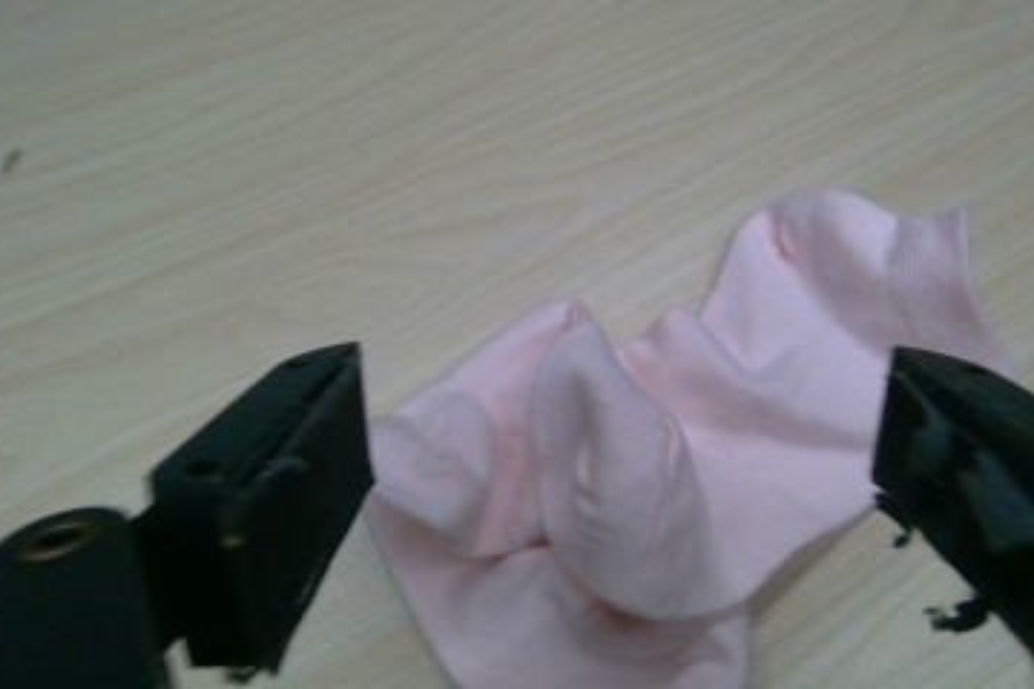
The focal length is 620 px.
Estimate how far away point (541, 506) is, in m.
0.162
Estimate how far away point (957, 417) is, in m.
0.078
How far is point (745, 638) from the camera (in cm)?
15.3
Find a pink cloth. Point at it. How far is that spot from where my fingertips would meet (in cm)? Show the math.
Where the fingertips would meet: pixel (622, 380), depth ~ 11.2 cm
Pink cloth: pixel (610, 480), depth ~ 15.0 cm
Forward = object depth - fingertip depth = 15.0 - 11.2 = 3.8 cm
Right of the fingertips ~ 0.1 cm
Down from the fingertips ~ 2.7 cm
Total distance = sqrt(forward**2 + right**2 + down**2) = sqrt(3.8**2 + 0.1**2 + 2.7**2) = 4.7 cm
